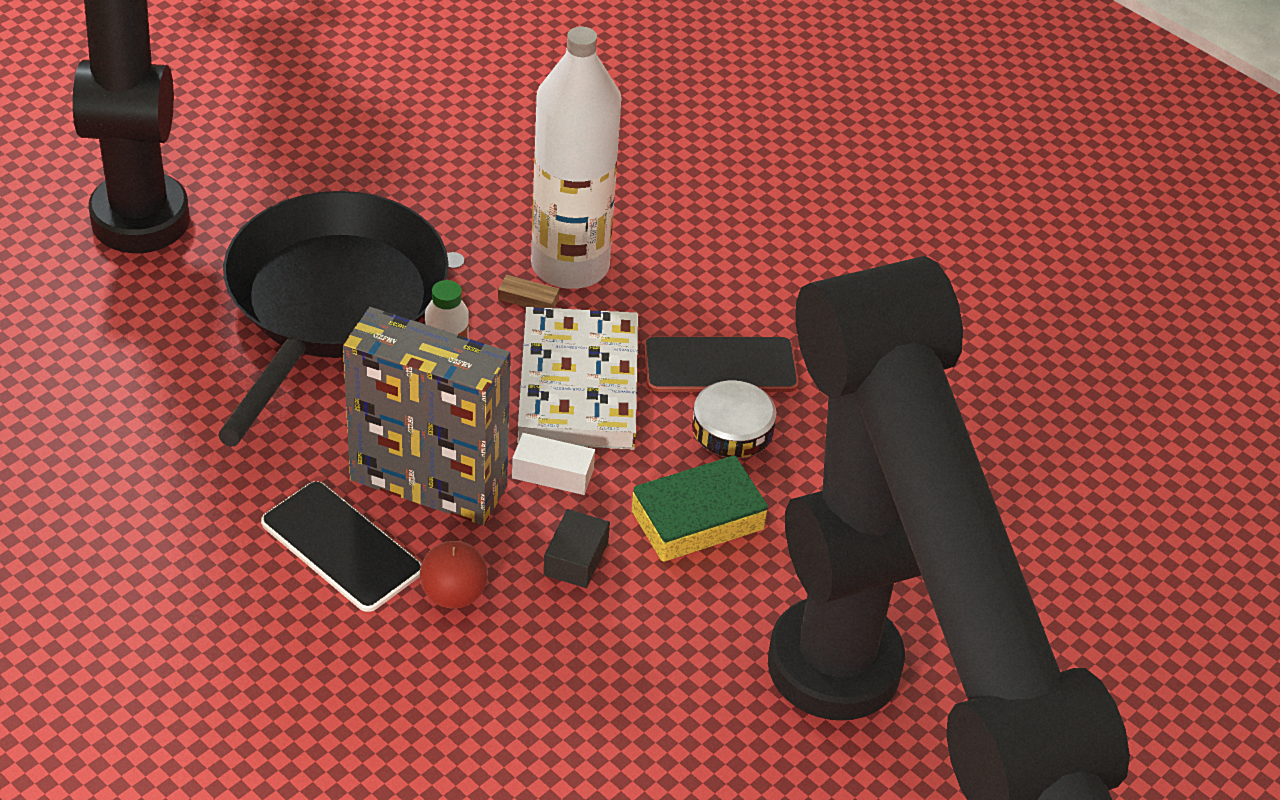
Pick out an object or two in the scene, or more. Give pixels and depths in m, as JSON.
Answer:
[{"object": "phone", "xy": [719, 363], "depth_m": 2.305}, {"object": "bottle", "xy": [575, 167], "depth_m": 2.256}]

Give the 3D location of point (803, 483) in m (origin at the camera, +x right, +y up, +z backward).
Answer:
(0.167, -0.085, -2.205)

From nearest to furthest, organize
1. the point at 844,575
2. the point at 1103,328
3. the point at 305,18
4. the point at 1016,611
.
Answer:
the point at 1016,611 < the point at 844,575 < the point at 1103,328 < the point at 305,18

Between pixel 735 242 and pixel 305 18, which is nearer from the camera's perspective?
pixel 735 242

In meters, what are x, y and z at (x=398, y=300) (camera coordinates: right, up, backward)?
(-0.262, 0.108, -2.347)

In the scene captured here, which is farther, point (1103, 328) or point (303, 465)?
point (1103, 328)

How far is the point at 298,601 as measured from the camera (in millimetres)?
2062

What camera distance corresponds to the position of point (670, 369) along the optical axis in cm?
229.4

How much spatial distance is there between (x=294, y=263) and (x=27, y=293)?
286mm

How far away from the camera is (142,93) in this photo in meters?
2.25

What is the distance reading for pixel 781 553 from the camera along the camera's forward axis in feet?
7.02

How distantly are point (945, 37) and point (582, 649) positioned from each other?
3.541 ft

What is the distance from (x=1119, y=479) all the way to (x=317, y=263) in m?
0.89

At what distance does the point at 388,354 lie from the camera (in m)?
2.02

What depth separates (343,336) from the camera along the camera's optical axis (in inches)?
90.72

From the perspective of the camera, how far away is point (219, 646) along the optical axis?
6.628ft

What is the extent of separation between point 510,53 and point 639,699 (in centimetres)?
97.6

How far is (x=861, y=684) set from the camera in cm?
199.2
